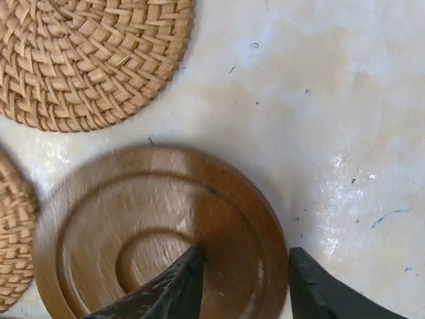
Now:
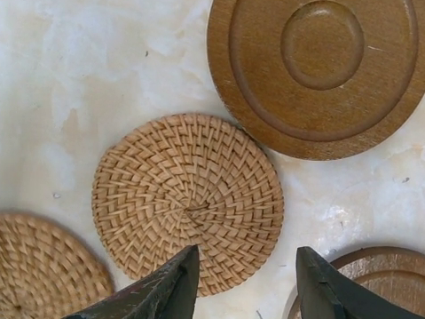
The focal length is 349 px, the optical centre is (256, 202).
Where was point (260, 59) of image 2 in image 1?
out of view
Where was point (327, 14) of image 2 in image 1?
out of view
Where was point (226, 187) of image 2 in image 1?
out of view
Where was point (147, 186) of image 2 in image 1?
out of view
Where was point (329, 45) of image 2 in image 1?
out of view
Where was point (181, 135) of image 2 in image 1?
out of view
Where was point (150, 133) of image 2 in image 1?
out of view
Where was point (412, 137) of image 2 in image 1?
out of view
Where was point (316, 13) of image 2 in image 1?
out of view
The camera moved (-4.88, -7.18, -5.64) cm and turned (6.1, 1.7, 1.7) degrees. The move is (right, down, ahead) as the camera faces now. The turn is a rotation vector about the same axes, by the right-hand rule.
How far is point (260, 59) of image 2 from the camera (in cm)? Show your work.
In image 1: out of view, so can't triangulate
Depth ~ 16.4 cm
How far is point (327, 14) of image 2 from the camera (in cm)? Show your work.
In image 1: out of view, so can't triangulate
Depth ~ 16.4 cm
